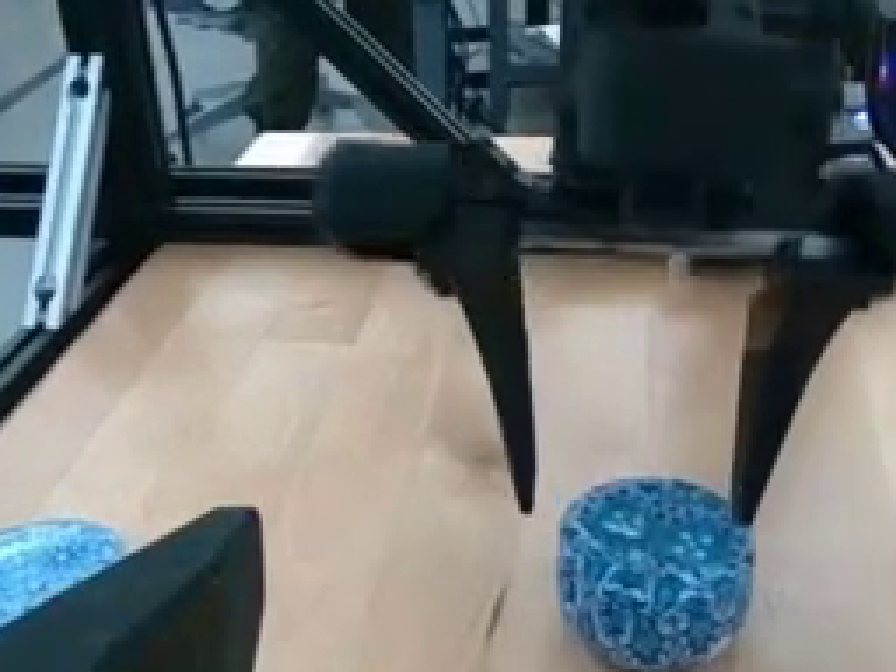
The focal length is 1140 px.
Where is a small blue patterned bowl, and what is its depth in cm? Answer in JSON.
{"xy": [652, 575], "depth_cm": 34.2}
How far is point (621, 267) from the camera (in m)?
0.612
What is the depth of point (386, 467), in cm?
46.0
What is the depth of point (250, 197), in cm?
66.7
